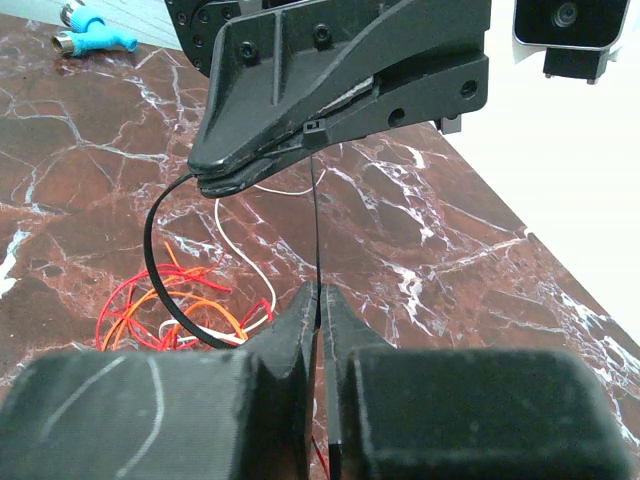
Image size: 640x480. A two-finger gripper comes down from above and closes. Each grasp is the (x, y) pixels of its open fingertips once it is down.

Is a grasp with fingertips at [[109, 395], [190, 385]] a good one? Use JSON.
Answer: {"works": false, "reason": "finger_hits_object"}

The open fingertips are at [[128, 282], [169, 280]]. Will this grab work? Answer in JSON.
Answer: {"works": true}

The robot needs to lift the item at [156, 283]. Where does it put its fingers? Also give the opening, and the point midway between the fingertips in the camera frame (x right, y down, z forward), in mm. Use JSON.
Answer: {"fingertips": [[127, 281], [169, 277]], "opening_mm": 28, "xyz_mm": [-127, 27, 286]}

